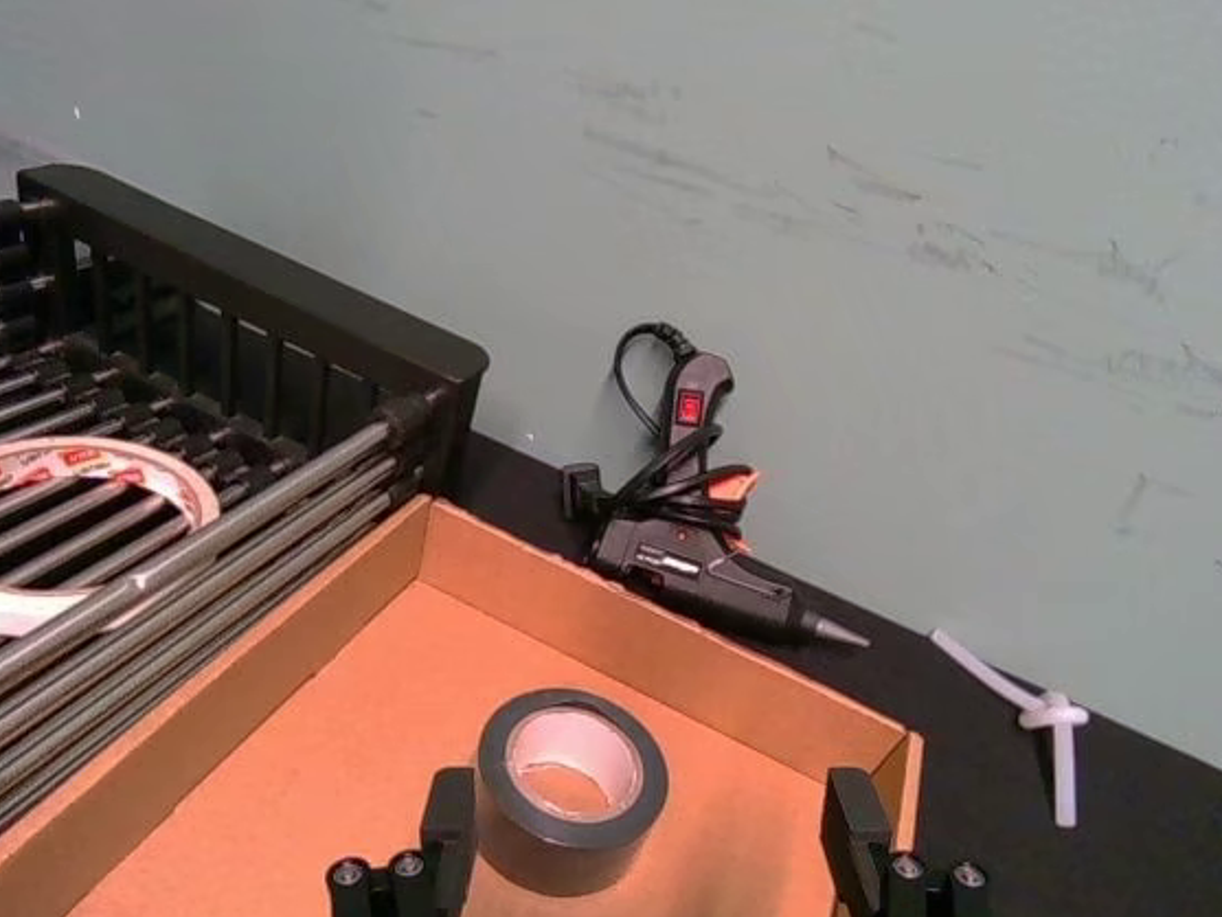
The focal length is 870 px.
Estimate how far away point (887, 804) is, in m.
0.279
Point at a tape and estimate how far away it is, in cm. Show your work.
Pixel: (575, 779)
Edges: (573, 692), (573, 893)
Apparent span = 893 - 692 = 201 px
Actual span ≈ 6.1 cm
Depth = focal length · actual span / apparent span = 870 · 6.1 / 201 = 26.4 cm
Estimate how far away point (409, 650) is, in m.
0.316
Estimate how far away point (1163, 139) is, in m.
0.284
